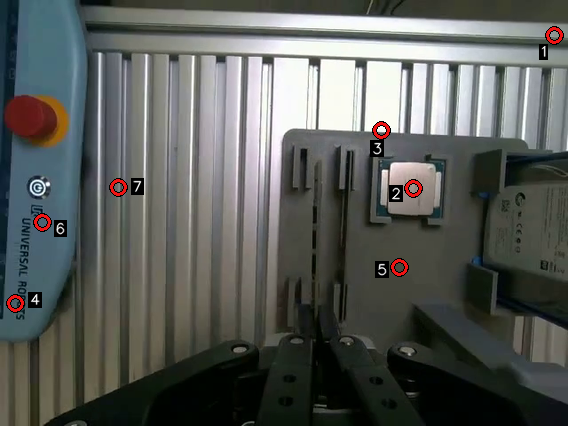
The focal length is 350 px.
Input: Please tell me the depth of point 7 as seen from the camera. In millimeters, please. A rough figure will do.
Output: Around 299 mm.
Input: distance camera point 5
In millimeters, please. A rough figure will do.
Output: Around 295 mm.
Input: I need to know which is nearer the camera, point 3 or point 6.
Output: Point 6.
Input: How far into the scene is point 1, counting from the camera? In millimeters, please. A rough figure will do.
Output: Around 294 mm.
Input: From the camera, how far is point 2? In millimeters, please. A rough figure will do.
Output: Around 278 mm.
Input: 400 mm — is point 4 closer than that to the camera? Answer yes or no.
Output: Yes.
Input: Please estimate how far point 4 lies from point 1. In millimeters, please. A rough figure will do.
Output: Around 488 mm.
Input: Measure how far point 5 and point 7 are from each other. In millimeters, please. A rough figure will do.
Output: Around 250 mm.
